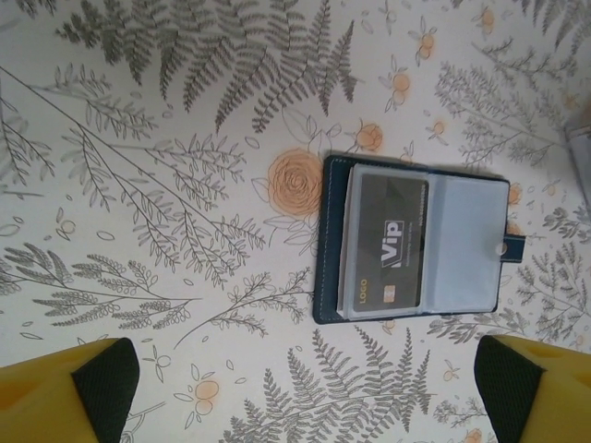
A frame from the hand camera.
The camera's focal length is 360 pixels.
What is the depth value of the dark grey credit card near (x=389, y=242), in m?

about 0.229 metres

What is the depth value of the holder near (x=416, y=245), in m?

about 0.238 metres

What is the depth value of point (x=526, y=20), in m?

about 0.278 metres

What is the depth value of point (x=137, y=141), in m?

about 0.179 metres

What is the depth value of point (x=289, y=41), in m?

about 0.206 metres

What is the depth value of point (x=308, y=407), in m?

about 0.227 metres

